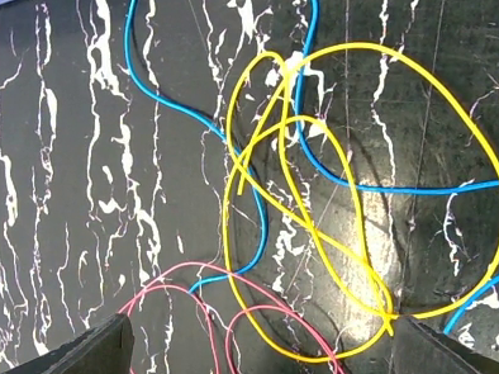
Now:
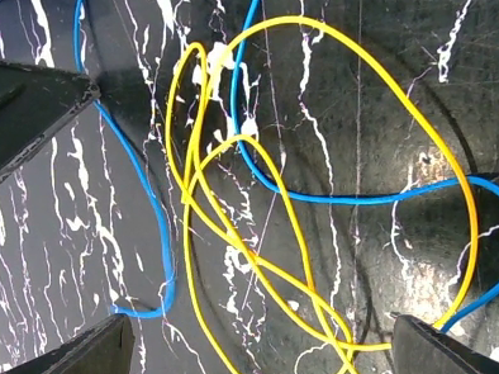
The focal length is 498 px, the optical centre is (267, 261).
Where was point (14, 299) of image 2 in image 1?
[16, 281]
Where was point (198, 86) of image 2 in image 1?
[270, 88]
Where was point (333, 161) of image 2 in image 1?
[398, 160]
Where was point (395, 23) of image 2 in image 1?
[467, 53]
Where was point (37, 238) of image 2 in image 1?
[57, 220]
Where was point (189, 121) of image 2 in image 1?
[256, 117]
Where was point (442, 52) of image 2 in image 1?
out of view
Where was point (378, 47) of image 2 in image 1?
[449, 71]
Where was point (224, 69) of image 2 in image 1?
[300, 75]
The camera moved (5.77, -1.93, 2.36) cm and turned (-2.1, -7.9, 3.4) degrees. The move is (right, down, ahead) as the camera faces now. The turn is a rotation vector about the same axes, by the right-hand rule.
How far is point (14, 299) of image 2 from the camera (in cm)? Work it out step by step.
In image 1: (16, 281)
Lens distortion: small
Corrected for the turn = (16, 281) rotated by (2.1, 7.9, -3.4) degrees = (98, 274)
Disparity in x = 98 - 14 = 84 px
Pixels from centre = 98 - 267 = -169 px
Depth = (focal length * move right - pixels from centre * move ahead) / disparity = (498 * 5.77 - (-169) * 2.36) / 84 = (2873.46 - (-398.84)) / 84 = 3272.3 / 84 = 39.0 cm
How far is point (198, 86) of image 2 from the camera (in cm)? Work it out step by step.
In image 1: (270, 88)
Lens distortion: small
Corrected for the turn = (270, 88) rotated by (2.1, 7.9, -3.4) degrees = (329, 64)
Disparity in x = 329 - 198 = 131 px
Pixels from centre = 329 - 267 = 62 px
Depth = (focal length * move right - pixels from centre * move ahead) / disparity = (498 * 5.77 - 62 * 2.36) / 131 = (2873.46 - 146.32) / 131 = 2727.14 / 131 = 20.8 cm
